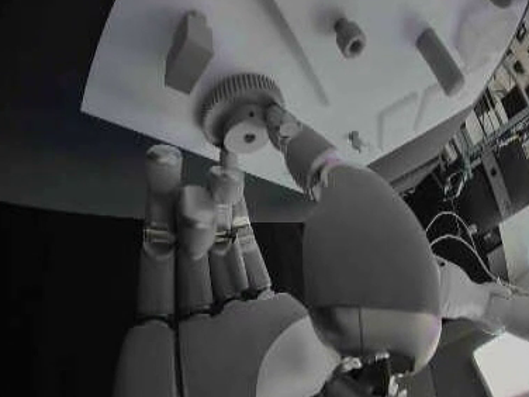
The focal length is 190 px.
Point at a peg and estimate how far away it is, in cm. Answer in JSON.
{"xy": [349, 34], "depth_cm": 7.2}
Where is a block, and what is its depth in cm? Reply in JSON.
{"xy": [190, 47], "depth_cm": 5.8}
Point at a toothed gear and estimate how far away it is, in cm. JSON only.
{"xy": [237, 102], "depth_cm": 10.9}
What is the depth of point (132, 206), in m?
0.202
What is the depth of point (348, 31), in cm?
7.2
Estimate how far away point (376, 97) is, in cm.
16.0
